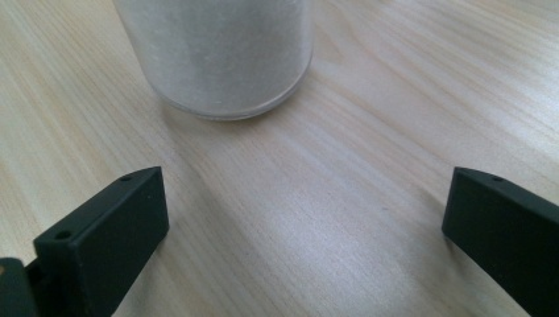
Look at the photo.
Is the white jar at (220, 53) farther from the camera than the spot at (319, 27)? no
From this vantage point, how far off is the spot at (352, 25)? A rough figure will do. Reply in plain English. Judging by eye, the spot at (352, 25) is 17 centimeters from the camera.
The spot at (534, 139) — depth? A rough figure will do. Reply in plain English. Judging by eye, the spot at (534, 139) is 13 centimeters from the camera.
